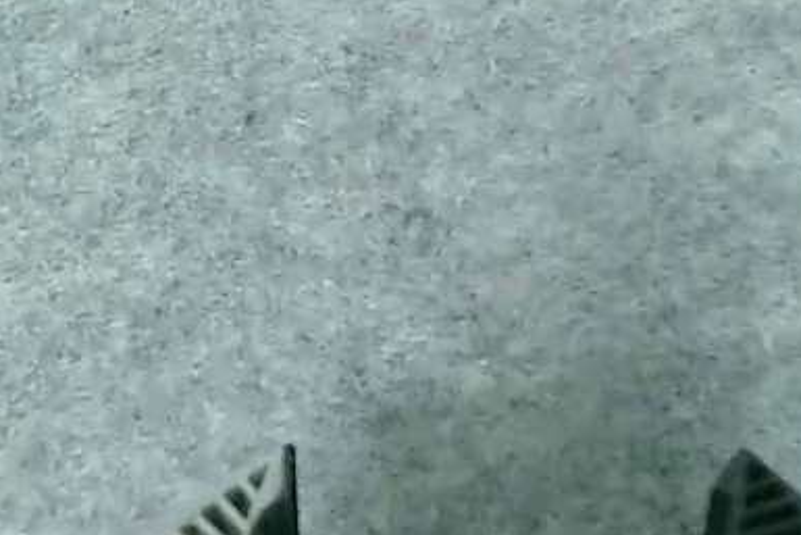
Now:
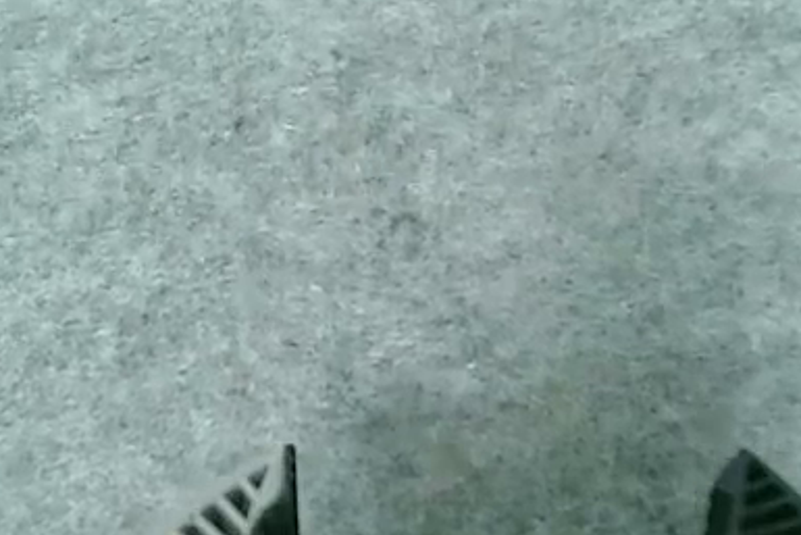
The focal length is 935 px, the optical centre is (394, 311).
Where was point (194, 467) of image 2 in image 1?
[207, 459]
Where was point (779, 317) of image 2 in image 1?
[791, 317]
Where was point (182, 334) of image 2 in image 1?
[195, 326]
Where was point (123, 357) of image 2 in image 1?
[137, 349]
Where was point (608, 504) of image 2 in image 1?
[620, 502]
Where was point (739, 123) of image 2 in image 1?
[750, 122]
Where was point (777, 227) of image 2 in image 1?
[788, 227]
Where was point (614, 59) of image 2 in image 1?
[626, 56]
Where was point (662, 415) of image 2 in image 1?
[674, 413]
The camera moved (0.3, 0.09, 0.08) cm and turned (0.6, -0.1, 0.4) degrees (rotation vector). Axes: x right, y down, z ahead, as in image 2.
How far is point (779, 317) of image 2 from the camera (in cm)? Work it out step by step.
In image 1: (791, 317)
Lens distortion: small
With the camera's turn undone = (791, 317) rotated by (-0.6, 0.1, -0.4) degrees = (793, 324)
Disparity in x = 793 - 779 = 14 px
Pixels from centre = 793 - 394 = 399 px
Depth = (focal length × move right - pixels from centre × move ahead) / disparity = (935 × 0.3 - 399 × 0.08) / 14 = (280.5 - 31.92) / 14 = 248.58 / 14 = 17.8 cm
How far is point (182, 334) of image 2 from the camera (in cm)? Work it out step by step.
In image 1: (195, 326)
Lens distortion: small
With the camera's turn undone = (195, 326) rotated by (-0.6, 0.1, -0.4) degrees = (197, 337)
Disparity in x = 197 - 182 = 15 px
Pixels from centre = 197 - 394 = -197 px
Depth = (focal length × move right - pixels from centre × move ahead) / disparity = (935 × 0.3 - (-197) × 0.08) / 15 = (280.5 - (-15.76)) / 15 = 296.26 / 15 = 19.8 cm
